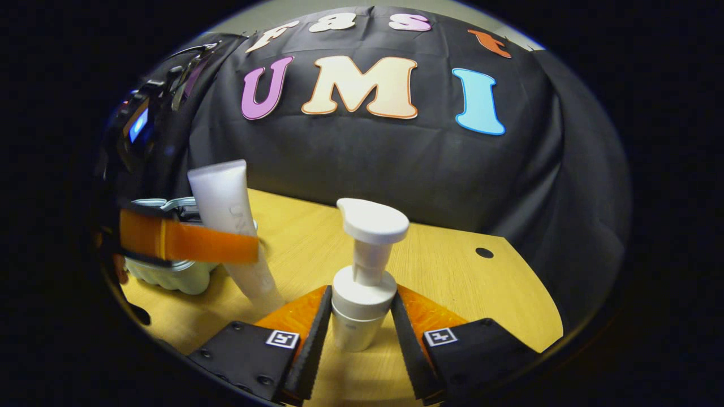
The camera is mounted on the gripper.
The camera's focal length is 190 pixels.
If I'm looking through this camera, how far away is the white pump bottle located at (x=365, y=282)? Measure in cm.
~11cm
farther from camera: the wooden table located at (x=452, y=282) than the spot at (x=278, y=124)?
No
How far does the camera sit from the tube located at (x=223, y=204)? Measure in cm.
~11cm
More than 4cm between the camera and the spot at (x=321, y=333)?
Yes
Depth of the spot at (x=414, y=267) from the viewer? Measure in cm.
~33cm
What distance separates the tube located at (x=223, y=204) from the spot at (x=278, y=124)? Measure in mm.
~588mm
